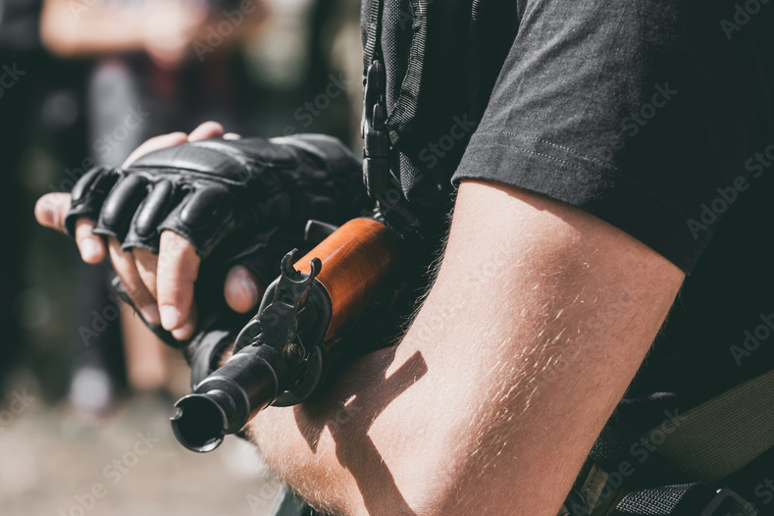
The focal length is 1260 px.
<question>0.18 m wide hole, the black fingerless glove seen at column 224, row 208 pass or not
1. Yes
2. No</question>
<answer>1</answer>
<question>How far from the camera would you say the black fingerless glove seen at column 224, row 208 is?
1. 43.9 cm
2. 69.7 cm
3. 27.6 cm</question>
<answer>2</answer>
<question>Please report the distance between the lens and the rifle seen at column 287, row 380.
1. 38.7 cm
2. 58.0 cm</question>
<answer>2</answer>
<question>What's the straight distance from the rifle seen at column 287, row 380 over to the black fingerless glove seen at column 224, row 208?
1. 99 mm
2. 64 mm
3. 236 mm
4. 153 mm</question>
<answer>4</answer>
